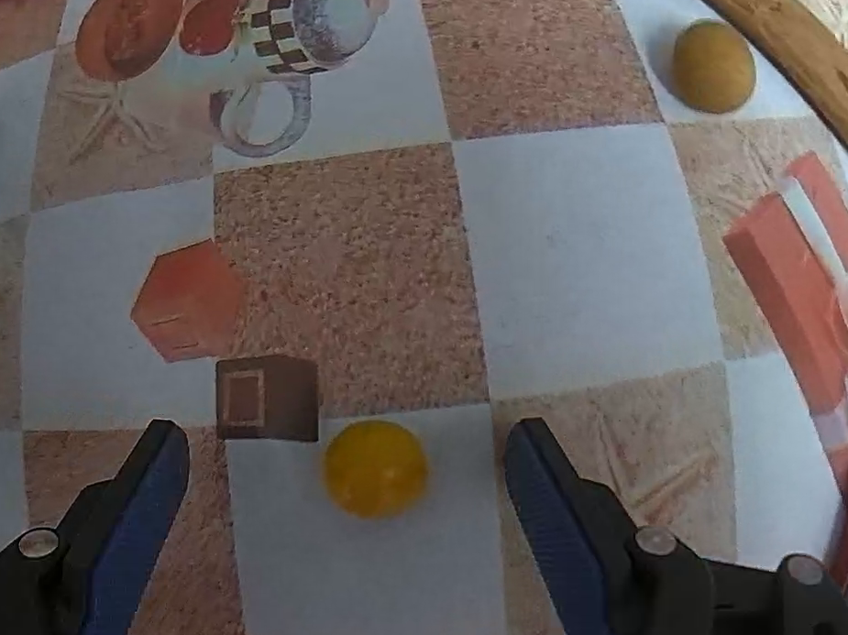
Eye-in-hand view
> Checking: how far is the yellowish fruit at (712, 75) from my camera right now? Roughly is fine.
12 centimetres.
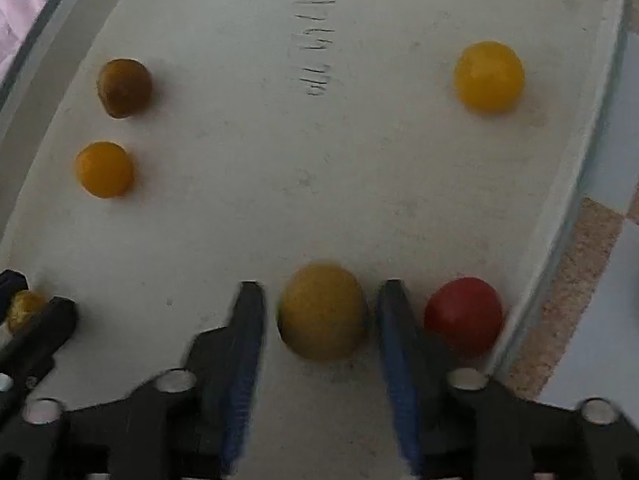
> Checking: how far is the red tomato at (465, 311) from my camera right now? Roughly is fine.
11 centimetres.
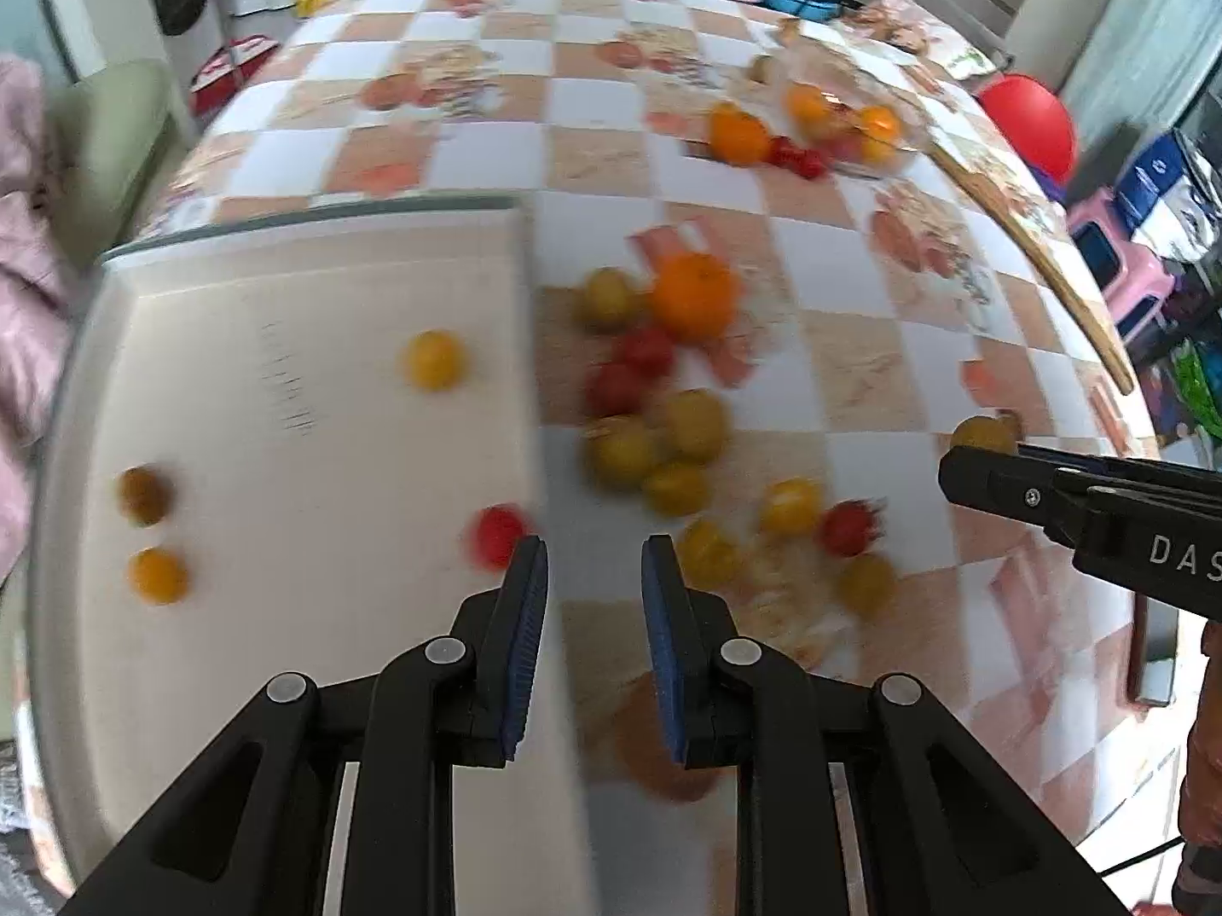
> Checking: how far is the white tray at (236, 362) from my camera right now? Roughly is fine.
18 centimetres.
